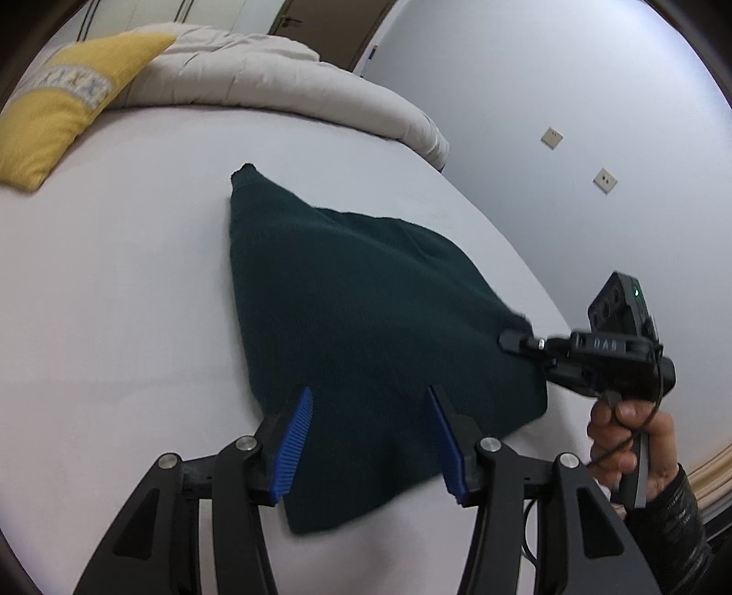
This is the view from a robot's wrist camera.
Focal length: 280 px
From the camera, how far is point column 474, row 147 in meters? Roughly is fine. Format: JSON
=> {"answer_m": 1.2}
Give the depth of point column 454, row 106 relative to the camera. (Unit: meters) Roughly is fine. Format: JSON
=> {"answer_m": 1.2}
Camera-to-point column 535, row 248 range in meters? Roughly is fine. Format: JSON
=> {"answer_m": 1.1}
distance from camera to point column 415, row 97 in meters? Roughly is fine. Format: JSON
=> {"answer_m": 1.5}
Which one's nearer, point column 466, row 213 or point column 477, row 149? Format: JSON
=> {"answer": "point column 466, row 213"}
How far do you reckon point column 535, row 248 is from point column 474, row 147 in meters? Roughly is fine. Format: JSON
=> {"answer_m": 0.6}
Estimate the real-world distance between point column 454, row 106 and point column 466, row 213. (Unit: meters) Roughly is fine. Format: JSON
=> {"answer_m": 1.3}
